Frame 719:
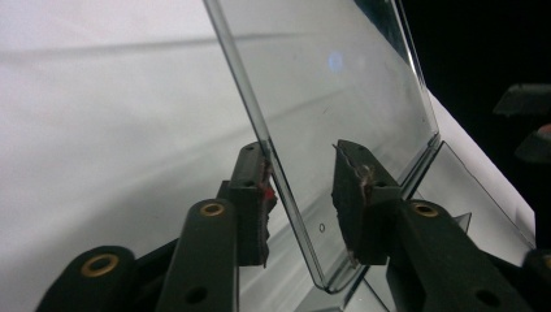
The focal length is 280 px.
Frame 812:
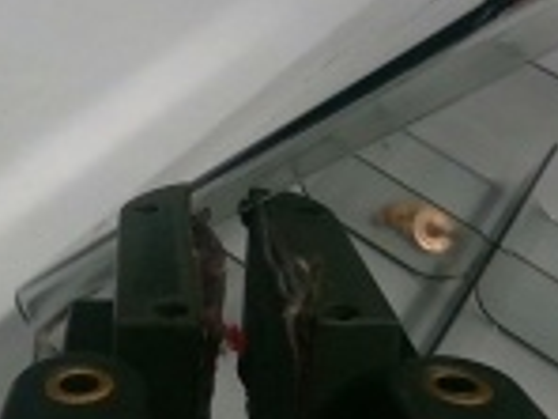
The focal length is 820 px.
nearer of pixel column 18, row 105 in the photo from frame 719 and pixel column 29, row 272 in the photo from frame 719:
pixel column 29, row 272 in the photo from frame 719
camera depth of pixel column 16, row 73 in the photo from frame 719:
4.7 in
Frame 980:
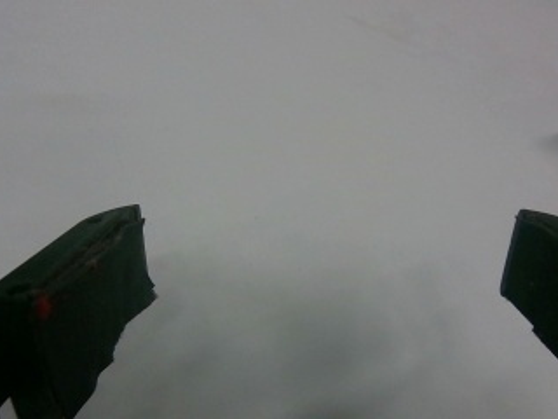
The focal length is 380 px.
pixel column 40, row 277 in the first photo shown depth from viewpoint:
3.6 in
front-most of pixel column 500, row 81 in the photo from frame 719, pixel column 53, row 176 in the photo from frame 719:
pixel column 53, row 176 in the photo from frame 719
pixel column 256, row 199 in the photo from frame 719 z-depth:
2.9 in
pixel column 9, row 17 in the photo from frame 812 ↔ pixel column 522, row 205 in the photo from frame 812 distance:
7.3 in
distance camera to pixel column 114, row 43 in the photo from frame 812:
11.2 in
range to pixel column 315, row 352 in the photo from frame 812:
3.0 in
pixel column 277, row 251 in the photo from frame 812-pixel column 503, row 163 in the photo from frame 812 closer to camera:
pixel column 277, row 251 in the photo from frame 812
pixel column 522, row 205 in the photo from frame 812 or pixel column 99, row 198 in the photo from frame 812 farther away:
pixel column 522, row 205 in the photo from frame 812
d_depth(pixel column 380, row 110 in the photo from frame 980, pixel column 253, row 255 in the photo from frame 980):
3.3 in
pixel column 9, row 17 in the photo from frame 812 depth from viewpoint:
10.9 in
